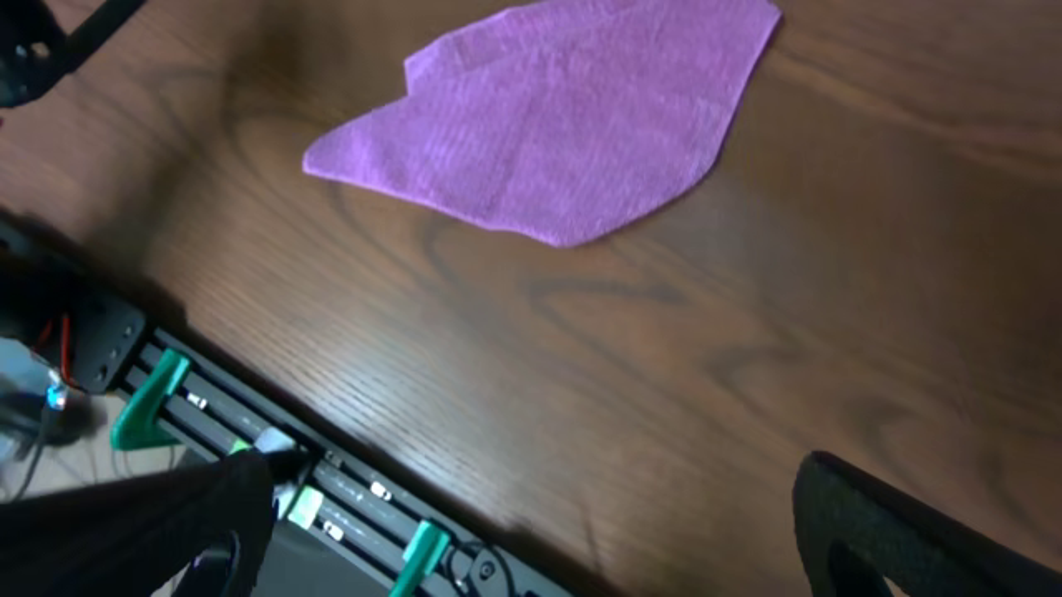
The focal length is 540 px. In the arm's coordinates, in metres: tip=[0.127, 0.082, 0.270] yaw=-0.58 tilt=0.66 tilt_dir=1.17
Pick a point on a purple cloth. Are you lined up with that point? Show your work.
Purple cloth: pixel (558, 131)
Spot straight below the gripper: (584, 435)
Error right in the image ~ -0.015 m
Error up in the image ~ 0.224 m
Image right, in the arm's axes = (cos(yaw), sin(yaw)) = (cos(-0.58), sin(-0.58)) = (0.836, -0.548)
Image up, in the arm's axes = (-sin(yaw), cos(yaw)) = (0.548, 0.836)
Move = error right * image right + error up * image up = -0.015 * (0.836, -0.548) + 0.224 * (0.548, 0.836) = (0.110, 0.195) m
New position = tip + move = (0.127, 0.082) + (0.110, 0.195) = (0.237, 0.277) m
Length of the move = sqrt(0.110**2 + 0.195**2) = 0.224 m
Lined up (within 0.02 m)? 0.224 >= 0.02, so no
